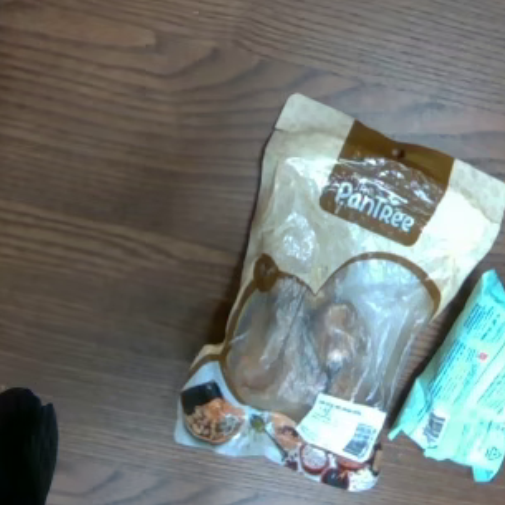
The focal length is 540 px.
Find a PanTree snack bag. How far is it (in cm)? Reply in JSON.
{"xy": [379, 214], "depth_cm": 33.2}
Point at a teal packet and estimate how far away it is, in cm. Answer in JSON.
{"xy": [500, 356], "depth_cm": 33.6}
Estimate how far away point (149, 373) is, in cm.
35.2
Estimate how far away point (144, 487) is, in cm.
36.1
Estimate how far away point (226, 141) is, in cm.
33.9
